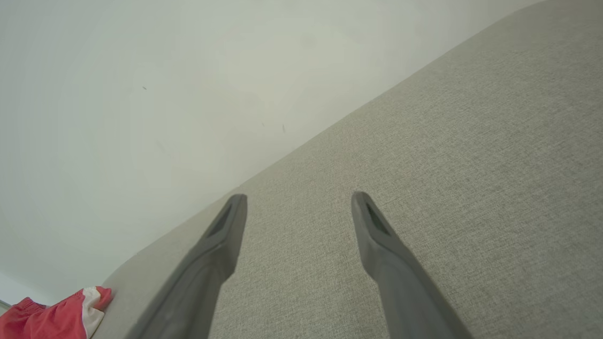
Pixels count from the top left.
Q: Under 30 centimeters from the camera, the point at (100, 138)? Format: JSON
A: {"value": false}
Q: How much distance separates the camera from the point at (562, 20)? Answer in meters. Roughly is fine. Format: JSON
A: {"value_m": 0.29}
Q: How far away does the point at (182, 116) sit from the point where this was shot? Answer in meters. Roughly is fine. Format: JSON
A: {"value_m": 0.64}
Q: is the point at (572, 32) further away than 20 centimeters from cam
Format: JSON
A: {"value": true}
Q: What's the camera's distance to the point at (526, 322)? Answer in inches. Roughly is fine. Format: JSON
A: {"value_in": 5}
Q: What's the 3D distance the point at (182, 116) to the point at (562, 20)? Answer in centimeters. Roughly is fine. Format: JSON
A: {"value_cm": 68}
